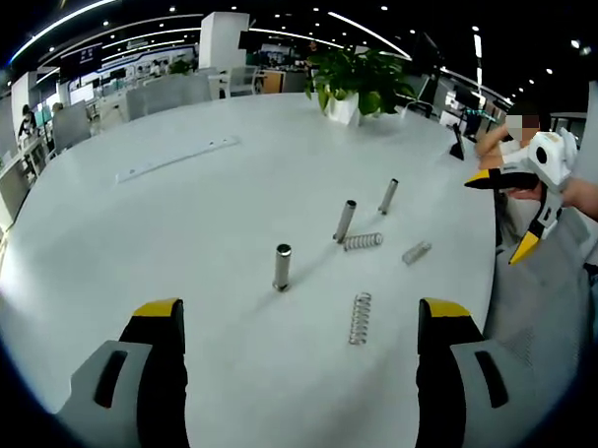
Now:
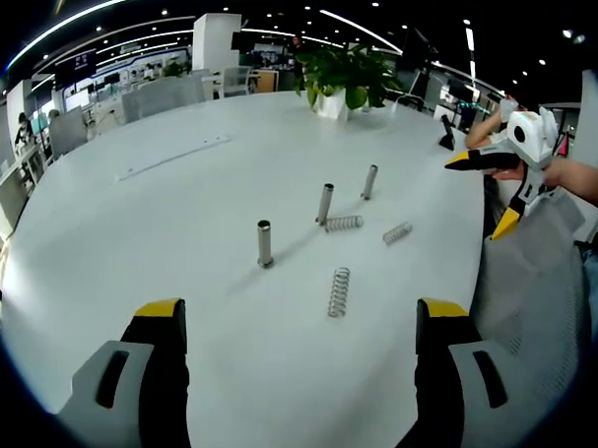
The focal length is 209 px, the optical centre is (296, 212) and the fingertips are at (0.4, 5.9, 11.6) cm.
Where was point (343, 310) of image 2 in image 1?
[364, 339]
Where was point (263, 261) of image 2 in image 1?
[279, 284]
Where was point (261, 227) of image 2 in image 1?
[280, 252]
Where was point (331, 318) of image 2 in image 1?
[351, 346]
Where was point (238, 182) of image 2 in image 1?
[248, 191]
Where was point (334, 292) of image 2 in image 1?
[355, 319]
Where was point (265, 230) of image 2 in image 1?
[285, 256]
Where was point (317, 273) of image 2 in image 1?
[336, 296]
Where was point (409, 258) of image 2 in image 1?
[427, 278]
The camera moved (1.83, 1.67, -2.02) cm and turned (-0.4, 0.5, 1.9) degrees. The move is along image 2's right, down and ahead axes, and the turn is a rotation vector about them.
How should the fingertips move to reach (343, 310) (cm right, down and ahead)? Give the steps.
In image 1: (364, 339)
Lens distortion: too large to triangulate
Estimated depth ≈ 18.1 cm
Right of the camera ≈ 4.5 cm
Down from the camera ≈ 9.4 cm
From the fingertips = (right, down, depth) - fingertips = (4.5, 9.4, 18.1) - (0.4, 5.9, 11.6) = (4.1, 3.5, 6.5) cm
Is that point where the fingertips would close? no
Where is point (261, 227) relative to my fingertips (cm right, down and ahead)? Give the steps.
In image 1: (280, 252)
Lens distortion: small
With the camera's turn undone = (280, 252) rotated by (0.4, -0.5, -1.9) degrees = (279, 251)
Shift in y = 251 - 227 = 24 px
Pixels from centre = 251 - 212 = 39 px
Depth = (focal length × move down - pixels from centre × move ahead) / shift = (209 × 1.67 - 39 × (-2.02)) / 24 = (349.03 - (-78.78)) / 24 = 427.81 / 24 = 17.8 cm
Right of the camera = (x - centre x) × depth / focal length = (261 - 296) × 17.8 / 209 = -3.0 cm
Down from the camera = (y - centre y) × depth / focal length = (227 - 212) × 17.8 / 209 = 1.3 cm
From the fingertips = (right, down, depth) - fingertips = (-3.0, 1.3, 17.8) - (0.4, 5.9, 11.6) = (-3.4, -4.6, 6.2) cm
Is that point where the fingertips would close? no
